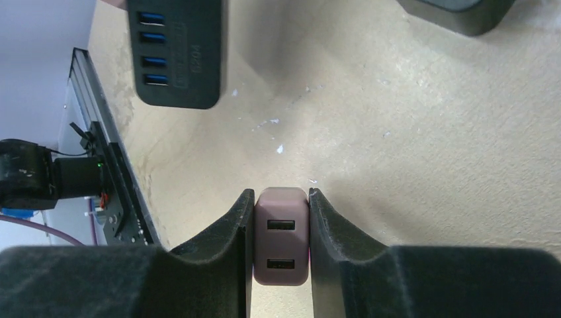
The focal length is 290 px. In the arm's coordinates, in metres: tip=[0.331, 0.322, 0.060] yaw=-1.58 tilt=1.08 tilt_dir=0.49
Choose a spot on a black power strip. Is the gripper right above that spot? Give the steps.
Black power strip: at (178, 26)
Where the gripper would land: (332, 187)
Gap right in the picture ~ -0.044 m
Gap up in the picture ~ 0.088 m
Picture right, in the arm's axes = (cos(yaw), sin(yaw)) = (cos(-1.58), sin(-1.58)) = (-0.009, -1.000)
Picture up, in the arm's axes = (-sin(yaw), cos(yaw)) = (1.000, -0.009)
Move = gap right * picture right + gap up * picture up = -0.044 * (-0.009, -1.000) + 0.088 * (1.000, -0.009) = (0.088, 0.043) m
New position = tip + move = (0.331, 0.322) + (0.088, 0.043) = (0.419, 0.365) m
Length of the move = sqrt(0.088**2 + 0.043**2) = 0.098 m
Lined up (within 0.02 m)? 0.098 >= 0.02, so no
